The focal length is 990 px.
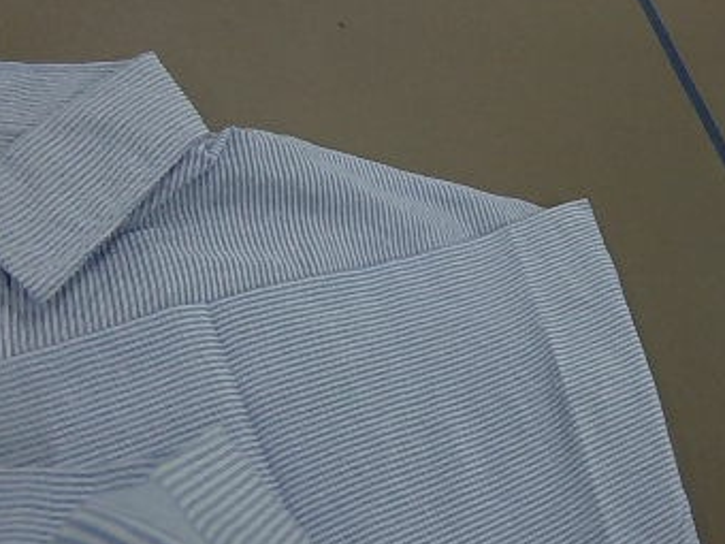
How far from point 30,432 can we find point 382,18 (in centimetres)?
27.1

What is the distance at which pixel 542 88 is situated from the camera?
20.19 inches

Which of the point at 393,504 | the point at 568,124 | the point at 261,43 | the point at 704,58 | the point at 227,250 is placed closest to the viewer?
the point at 393,504

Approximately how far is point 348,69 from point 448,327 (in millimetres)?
139

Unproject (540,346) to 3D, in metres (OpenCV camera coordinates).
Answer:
(0.076, 0.032, 0.418)

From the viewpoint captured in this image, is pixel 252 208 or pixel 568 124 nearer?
pixel 252 208

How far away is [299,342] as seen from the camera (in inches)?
14.88

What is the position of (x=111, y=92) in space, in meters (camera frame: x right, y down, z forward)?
(-0.099, -0.071, 0.407)

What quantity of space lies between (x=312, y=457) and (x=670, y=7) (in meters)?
0.397

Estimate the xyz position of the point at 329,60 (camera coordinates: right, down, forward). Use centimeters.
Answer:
(-1.5, -9.8, 46.7)

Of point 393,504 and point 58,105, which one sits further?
point 58,105

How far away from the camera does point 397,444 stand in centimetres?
36.8

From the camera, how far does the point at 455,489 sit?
1.210 ft

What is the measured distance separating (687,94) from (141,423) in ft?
1.224

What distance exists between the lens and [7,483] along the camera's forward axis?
1.033 ft

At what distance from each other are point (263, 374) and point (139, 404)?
4.6 centimetres

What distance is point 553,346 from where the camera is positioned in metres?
0.421

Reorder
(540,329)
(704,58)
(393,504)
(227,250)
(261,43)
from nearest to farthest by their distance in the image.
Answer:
(393,504) → (227,250) → (540,329) → (261,43) → (704,58)

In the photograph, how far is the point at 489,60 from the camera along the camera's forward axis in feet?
1.674

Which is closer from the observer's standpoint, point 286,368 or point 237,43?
point 286,368

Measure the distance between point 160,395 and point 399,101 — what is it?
0.635 ft

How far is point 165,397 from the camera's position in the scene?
13.67 inches

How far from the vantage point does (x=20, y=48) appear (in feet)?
1.339
